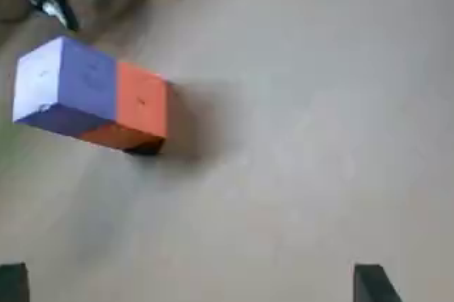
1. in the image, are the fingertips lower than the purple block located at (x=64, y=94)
yes
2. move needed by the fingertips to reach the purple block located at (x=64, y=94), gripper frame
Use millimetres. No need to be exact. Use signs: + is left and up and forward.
[+119, +9, +276]
